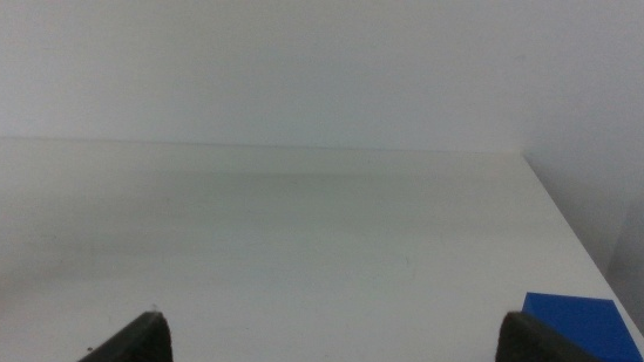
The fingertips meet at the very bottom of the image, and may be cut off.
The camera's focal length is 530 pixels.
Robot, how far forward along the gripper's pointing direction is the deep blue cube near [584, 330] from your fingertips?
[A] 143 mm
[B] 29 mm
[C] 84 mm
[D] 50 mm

A

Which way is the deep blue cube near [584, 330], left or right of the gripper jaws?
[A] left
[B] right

B

